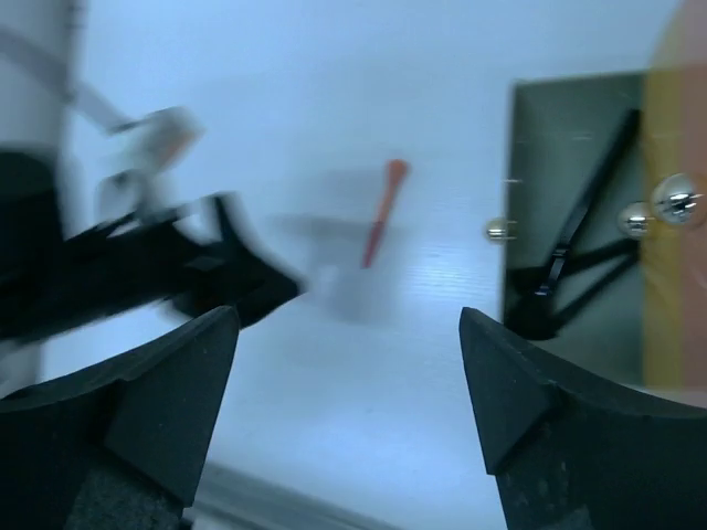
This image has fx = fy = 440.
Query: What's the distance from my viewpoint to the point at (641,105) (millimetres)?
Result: 324 millimetres
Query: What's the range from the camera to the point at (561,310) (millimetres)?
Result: 375 millimetres
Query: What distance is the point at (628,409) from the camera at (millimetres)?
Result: 64 millimetres
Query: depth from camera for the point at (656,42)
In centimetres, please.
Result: 36.5 centimetres
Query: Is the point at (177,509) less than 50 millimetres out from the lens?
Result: No
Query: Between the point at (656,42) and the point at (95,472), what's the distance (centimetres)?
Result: 47.2 centimetres
